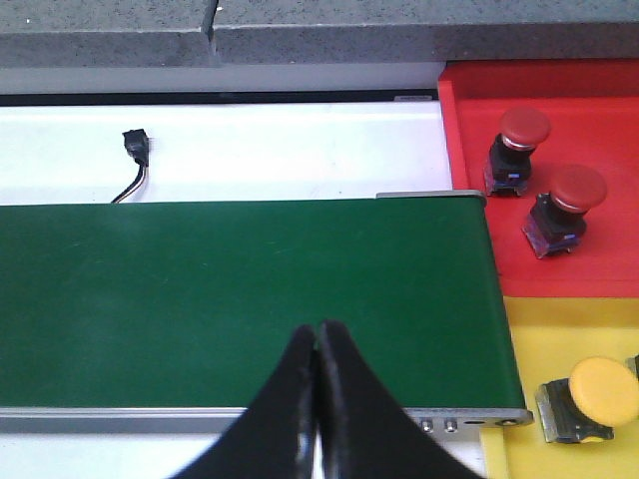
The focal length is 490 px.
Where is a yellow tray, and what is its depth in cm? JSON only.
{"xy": [557, 331], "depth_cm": 36.5}
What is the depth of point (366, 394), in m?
0.081
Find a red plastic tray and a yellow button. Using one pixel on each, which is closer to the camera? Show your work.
Red plastic tray: at (589, 97), depth ~ 49.0 cm
Yellow button: at (604, 388), depth ~ 27.3 cm
Depths: 27.3 < 49.0
Closer to the camera: yellow button
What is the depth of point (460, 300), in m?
0.314
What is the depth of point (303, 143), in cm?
48.6
